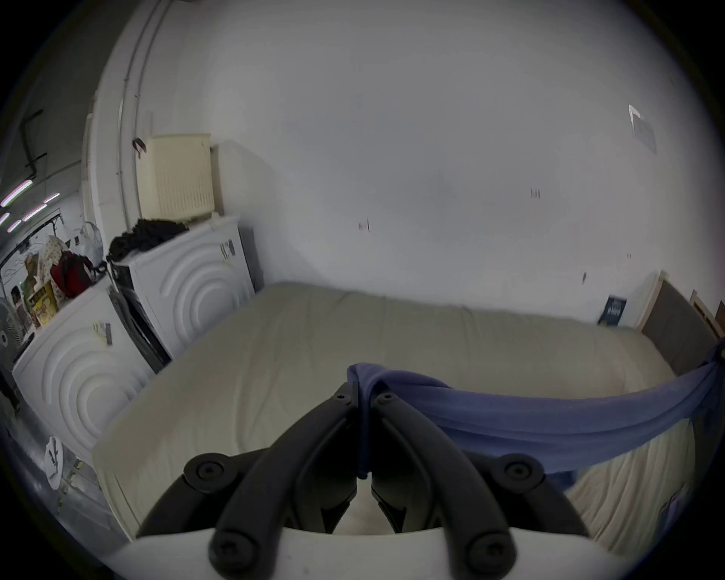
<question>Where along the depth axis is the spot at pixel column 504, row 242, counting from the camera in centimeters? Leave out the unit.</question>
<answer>67.2</answer>
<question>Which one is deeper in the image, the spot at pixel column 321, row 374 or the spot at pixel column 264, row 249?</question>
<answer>spot at pixel column 264, row 249</answer>
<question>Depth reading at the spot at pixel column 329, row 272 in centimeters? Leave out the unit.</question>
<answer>99.4</answer>
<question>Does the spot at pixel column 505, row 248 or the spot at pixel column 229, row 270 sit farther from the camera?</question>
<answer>spot at pixel column 229, row 270</answer>
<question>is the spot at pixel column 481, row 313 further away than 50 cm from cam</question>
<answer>yes</answer>
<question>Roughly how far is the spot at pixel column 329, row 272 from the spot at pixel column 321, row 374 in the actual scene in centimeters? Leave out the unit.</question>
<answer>58.5</answer>
